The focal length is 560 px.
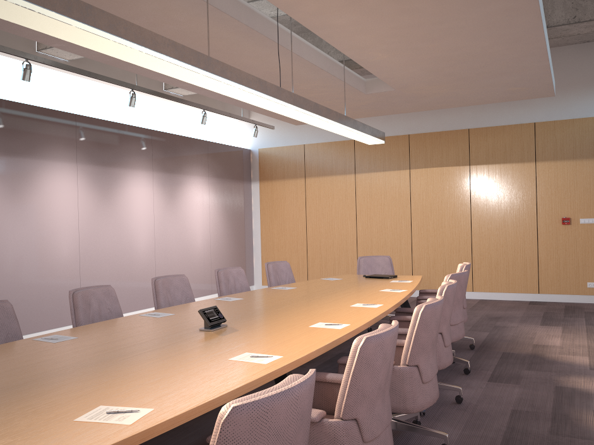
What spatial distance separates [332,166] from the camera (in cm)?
1114

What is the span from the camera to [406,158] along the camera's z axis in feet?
34.3

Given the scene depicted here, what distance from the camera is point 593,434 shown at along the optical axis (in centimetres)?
365

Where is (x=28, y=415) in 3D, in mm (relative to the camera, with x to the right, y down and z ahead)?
(-1000, 719, 2090)

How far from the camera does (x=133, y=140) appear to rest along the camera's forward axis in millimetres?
8818

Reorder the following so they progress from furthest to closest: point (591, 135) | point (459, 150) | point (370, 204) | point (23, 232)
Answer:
point (370, 204) → point (459, 150) → point (591, 135) → point (23, 232)

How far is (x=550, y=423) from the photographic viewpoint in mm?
3862

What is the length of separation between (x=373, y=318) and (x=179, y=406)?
2.06 metres

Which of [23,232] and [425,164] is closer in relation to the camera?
[23,232]

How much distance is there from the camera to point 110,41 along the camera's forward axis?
2891 millimetres

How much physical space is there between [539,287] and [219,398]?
8.46 metres

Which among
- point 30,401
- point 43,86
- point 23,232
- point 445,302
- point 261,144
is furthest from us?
point 261,144

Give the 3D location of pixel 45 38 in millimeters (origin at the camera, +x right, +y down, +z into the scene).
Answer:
(-2180, -1593, 4872)

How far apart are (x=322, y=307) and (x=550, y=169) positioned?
6495 mm

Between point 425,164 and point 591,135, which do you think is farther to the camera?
point 425,164

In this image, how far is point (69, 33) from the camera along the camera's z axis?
2.75 meters

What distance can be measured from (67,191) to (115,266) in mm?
1387

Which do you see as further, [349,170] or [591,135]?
[349,170]

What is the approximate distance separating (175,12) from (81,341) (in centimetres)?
256

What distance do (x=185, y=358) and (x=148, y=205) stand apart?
21.3ft

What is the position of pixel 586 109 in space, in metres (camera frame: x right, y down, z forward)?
(4.74, -1.85, 9.12)

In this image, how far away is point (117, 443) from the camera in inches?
70.9

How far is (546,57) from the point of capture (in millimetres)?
5818
